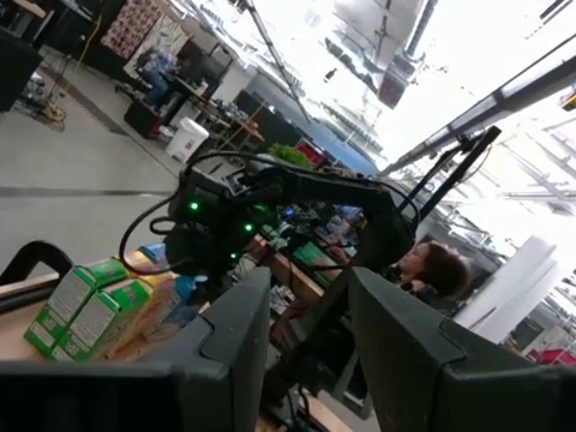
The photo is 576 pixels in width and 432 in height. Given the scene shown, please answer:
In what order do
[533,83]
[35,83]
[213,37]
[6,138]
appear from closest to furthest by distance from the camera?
[533,83], [6,138], [35,83], [213,37]

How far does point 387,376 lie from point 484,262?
18.005 ft

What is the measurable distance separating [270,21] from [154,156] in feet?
7.74

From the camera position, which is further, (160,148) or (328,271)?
(160,148)

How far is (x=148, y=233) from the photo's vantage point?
3.08 metres

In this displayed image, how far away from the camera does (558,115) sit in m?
3.30

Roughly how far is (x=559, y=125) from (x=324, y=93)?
2.64 metres

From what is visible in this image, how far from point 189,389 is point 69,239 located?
2657mm

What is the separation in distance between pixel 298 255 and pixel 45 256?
1.34 m

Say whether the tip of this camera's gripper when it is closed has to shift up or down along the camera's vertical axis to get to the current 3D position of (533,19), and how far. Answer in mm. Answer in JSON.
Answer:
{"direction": "up", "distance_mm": 1118}

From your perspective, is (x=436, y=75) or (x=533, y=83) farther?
(x=436, y=75)

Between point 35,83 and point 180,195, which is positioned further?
point 35,83

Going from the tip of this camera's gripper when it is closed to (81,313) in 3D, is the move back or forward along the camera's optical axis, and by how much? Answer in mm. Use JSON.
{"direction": "forward", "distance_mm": 351}

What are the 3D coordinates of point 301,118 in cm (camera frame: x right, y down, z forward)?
(18.1, -130.1, 519.5)

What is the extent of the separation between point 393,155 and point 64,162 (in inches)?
145.34

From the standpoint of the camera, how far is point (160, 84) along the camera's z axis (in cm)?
538.6

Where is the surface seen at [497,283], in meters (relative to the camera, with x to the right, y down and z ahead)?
(2.577, 0.836, 4.805)

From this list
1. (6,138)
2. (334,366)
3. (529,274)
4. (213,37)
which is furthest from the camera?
(213,37)

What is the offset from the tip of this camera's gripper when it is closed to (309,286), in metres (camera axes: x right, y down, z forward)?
(0.082, 0.284, 1.572)

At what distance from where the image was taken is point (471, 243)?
500.5 cm

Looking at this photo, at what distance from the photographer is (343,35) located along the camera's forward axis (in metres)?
4.95

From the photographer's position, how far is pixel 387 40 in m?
4.45

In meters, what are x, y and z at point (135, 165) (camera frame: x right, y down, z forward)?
(-1.685, -0.560, 4.238)

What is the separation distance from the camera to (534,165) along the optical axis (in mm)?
4336

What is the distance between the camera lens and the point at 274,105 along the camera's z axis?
5.24 meters

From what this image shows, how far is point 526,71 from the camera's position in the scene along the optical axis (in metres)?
2.09

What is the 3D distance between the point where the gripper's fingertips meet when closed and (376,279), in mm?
20
